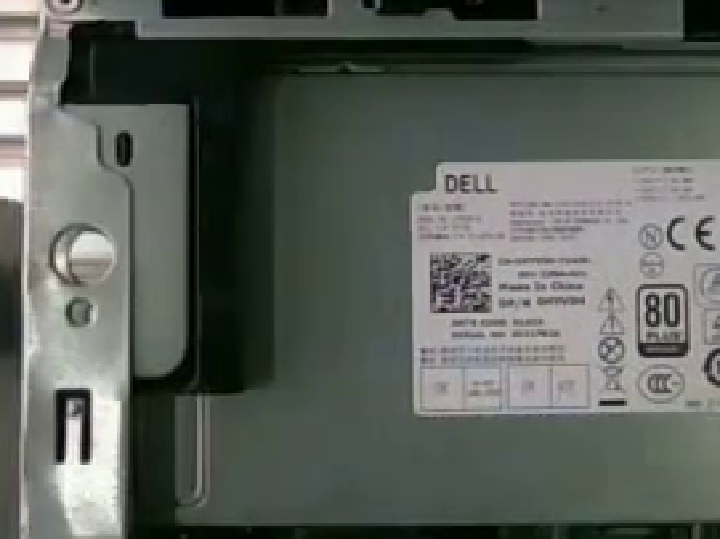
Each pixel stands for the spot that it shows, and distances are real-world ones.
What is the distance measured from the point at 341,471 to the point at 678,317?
6.3cm

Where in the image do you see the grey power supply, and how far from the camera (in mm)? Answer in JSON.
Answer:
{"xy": [320, 282], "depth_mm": 177}

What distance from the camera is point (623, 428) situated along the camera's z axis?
177mm

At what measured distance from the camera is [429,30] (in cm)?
16.8

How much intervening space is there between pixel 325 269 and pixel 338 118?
26mm

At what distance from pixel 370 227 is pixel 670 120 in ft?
0.18

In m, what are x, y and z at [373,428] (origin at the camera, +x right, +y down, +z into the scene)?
(0.002, 0.027, 0.177)

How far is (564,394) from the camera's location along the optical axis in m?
0.18

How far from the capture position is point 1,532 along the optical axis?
12.84 inches

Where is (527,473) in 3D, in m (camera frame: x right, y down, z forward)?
(0.028, 0.034, 0.177)

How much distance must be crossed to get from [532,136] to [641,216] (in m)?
0.02

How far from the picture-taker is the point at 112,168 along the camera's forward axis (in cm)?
16.5

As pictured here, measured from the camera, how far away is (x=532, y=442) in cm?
17.7

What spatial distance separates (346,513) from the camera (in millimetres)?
177

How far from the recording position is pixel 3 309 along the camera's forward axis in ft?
1.08
